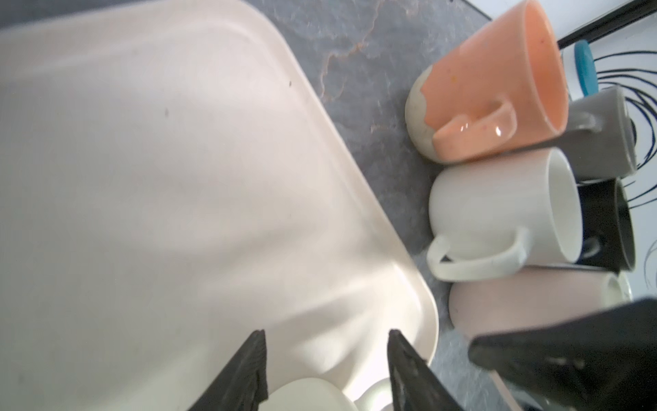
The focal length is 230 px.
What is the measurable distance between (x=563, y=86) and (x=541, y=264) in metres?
0.133

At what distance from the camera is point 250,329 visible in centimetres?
12.4

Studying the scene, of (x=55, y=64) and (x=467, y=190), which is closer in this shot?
(x=55, y=64)

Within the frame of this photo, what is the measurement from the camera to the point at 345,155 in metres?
0.159

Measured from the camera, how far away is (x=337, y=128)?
0.174 meters

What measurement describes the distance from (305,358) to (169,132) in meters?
0.138

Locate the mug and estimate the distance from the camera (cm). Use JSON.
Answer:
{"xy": [305, 396], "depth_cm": 13.3}

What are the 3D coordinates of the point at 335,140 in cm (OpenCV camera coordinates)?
(0.6, -4.4, 15.7)

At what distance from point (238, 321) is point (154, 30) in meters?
0.144

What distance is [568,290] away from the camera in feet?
0.513

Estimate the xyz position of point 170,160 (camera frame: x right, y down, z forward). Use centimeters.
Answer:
(-7.6, -2.2, 11.2)

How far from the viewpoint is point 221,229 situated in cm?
12.1

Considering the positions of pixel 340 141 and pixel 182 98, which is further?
pixel 340 141

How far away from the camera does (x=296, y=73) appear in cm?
14.6

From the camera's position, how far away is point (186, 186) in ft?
0.375

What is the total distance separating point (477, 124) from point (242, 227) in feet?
0.489

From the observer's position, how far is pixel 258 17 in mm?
141
